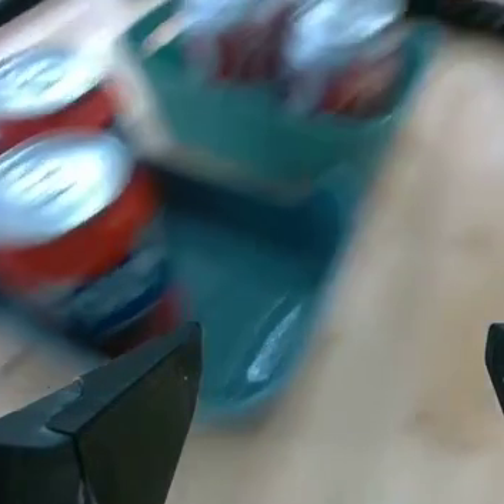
offset from gripper axis to the orange can near (49, 93) - Left by 0.122 m / up by 0.056 m
the orange can near (49, 93) distance along gripper axis - 0.115 m
